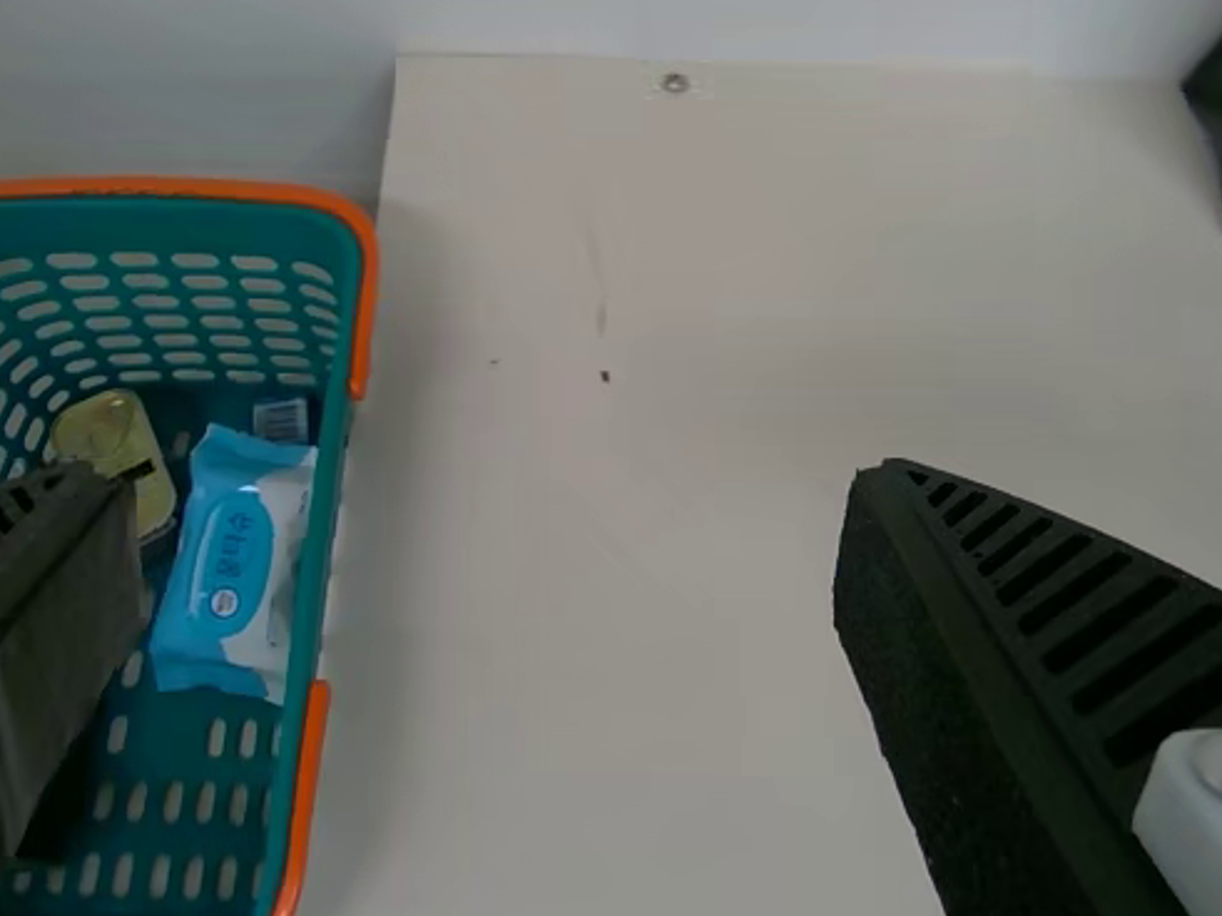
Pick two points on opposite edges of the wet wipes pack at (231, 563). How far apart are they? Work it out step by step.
True span ~ 14.1 cm
Opposite edges: (214, 685), (249, 436)
Apparent span = sqrt((249 - 214)**2 + (685 - 436)**2) = 251 px
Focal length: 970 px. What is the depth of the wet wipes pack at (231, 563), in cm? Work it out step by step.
Depth = focal length * true span / apparent span = 970 * 14.1 / 251 = 54.5 cm
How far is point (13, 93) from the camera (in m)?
0.621
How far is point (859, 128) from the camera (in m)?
0.576
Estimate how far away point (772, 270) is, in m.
0.530
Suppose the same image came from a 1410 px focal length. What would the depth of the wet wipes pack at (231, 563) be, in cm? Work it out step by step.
Depth = focal length * true span / apparent span = 1410 * 14.1 / 251 = 79.2 cm
